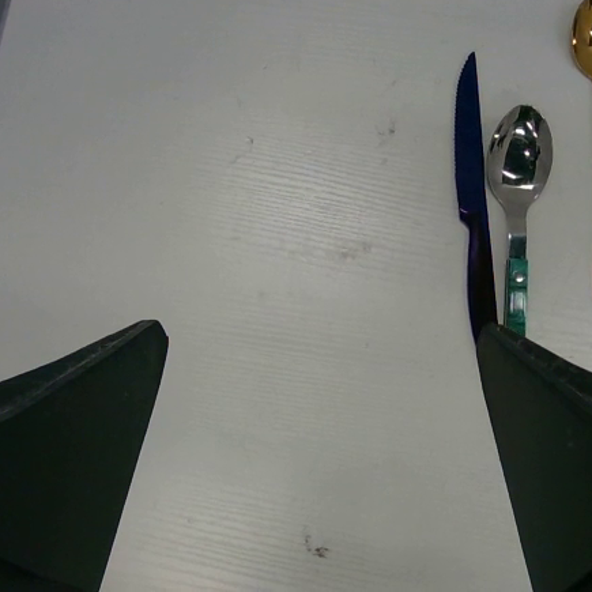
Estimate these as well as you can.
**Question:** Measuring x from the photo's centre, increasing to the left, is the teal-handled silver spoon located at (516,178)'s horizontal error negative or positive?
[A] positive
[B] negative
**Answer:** [B]

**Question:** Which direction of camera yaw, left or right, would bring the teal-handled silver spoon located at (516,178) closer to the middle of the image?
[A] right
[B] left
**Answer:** [A]

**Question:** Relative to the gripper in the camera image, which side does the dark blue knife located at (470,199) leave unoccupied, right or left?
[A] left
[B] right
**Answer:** [A]

